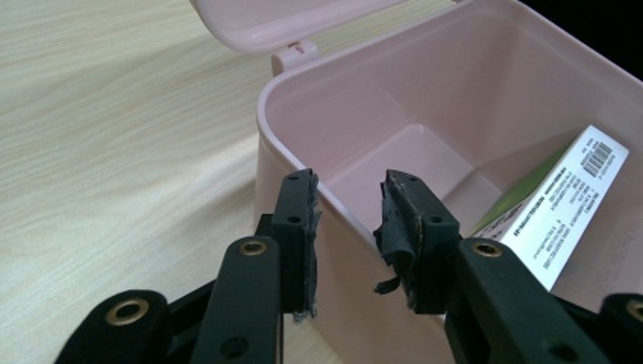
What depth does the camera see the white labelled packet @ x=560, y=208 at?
6.6 inches

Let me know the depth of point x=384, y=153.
11.3 inches

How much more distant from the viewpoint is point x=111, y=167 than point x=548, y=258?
3.2 inches

